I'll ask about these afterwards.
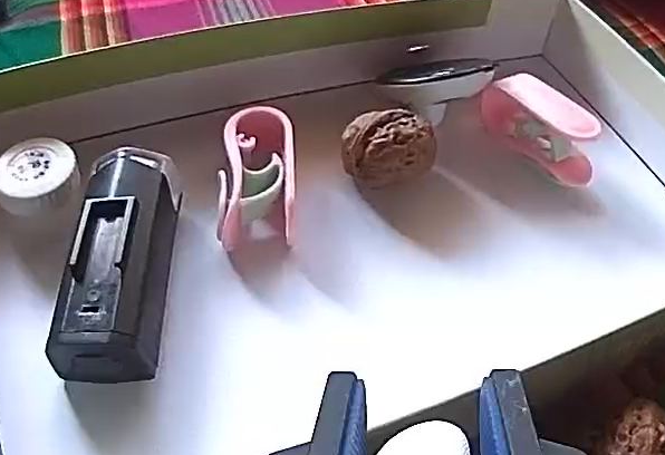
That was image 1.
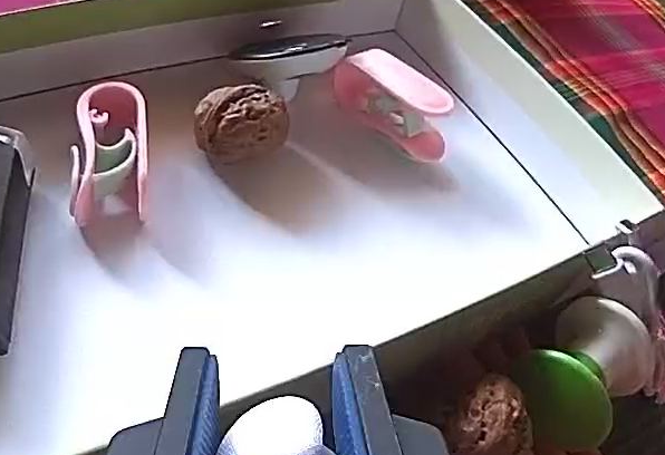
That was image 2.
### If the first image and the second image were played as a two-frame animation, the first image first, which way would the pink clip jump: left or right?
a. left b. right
a

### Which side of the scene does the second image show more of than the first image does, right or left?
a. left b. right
b

